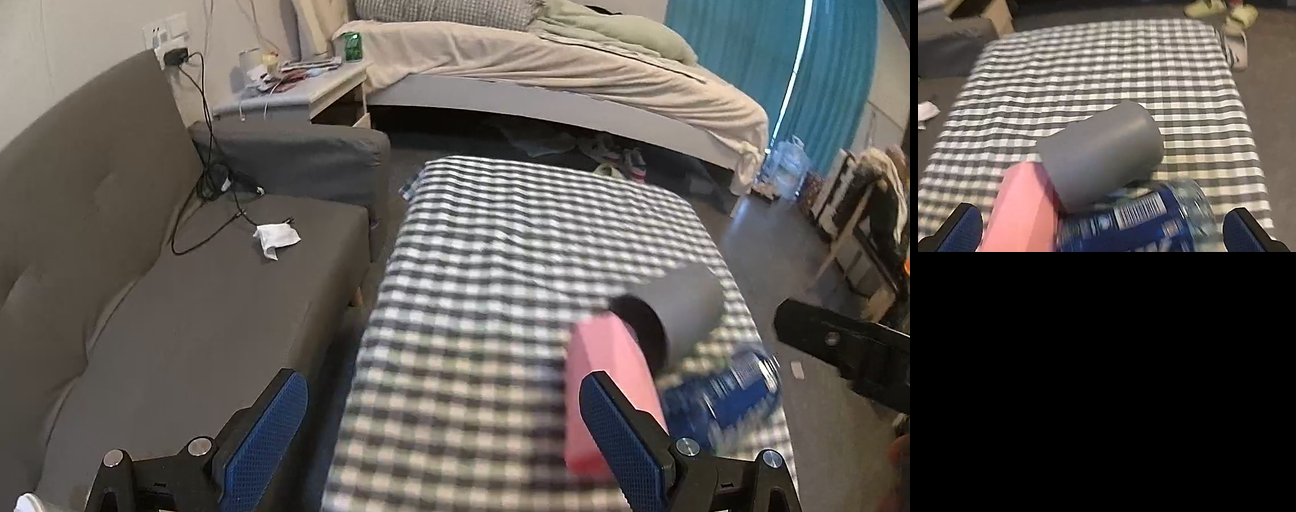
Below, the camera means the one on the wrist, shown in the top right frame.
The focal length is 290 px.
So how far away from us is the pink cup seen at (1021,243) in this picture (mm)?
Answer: around 200 mm
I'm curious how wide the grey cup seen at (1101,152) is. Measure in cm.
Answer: around 6.7 cm
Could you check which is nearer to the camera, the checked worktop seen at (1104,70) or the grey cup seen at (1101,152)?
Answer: the grey cup
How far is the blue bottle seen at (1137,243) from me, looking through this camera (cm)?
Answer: around 18.0 cm
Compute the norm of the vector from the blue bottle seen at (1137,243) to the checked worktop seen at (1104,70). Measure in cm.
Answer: around 26.2 cm
